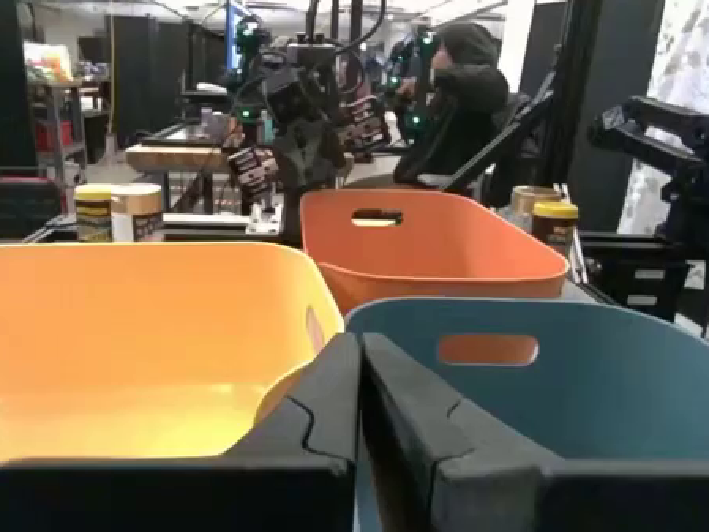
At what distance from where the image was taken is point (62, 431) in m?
0.338

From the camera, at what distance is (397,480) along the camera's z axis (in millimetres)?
77

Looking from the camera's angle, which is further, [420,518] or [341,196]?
[341,196]

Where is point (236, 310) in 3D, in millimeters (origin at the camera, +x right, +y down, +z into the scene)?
(-90, 34, 384)

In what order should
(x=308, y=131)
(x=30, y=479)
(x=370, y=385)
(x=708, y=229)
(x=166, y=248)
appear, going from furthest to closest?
(x=708, y=229) → (x=308, y=131) → (x=166, y=248) → (x=370, y=385) → (x=30, y=479)

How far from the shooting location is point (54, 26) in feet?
12.123

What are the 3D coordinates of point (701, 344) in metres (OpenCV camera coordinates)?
(0.171, 0.039, 0.263)

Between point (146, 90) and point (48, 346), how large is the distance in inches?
158.72

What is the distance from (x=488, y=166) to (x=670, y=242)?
0.335 meters

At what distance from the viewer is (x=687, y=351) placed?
0.271 meters

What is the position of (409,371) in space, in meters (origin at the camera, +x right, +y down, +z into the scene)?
(0.009, 0.017, 0.085)

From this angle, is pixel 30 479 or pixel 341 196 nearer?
pixel 30 479

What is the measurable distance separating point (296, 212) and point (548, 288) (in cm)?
42.8

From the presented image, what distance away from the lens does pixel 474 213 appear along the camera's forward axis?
570 millimetres

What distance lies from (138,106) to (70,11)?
0.824 m

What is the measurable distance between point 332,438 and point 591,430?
0.999ft

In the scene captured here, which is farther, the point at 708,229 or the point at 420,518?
the point at 708,229

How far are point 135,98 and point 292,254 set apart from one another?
4.121 m

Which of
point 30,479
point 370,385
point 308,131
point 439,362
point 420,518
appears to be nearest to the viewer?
point 30,479

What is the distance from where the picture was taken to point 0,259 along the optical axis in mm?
332

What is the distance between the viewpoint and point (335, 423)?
0.218ft

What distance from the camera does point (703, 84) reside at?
2.293 metres

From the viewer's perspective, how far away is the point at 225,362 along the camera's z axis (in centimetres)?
39.4
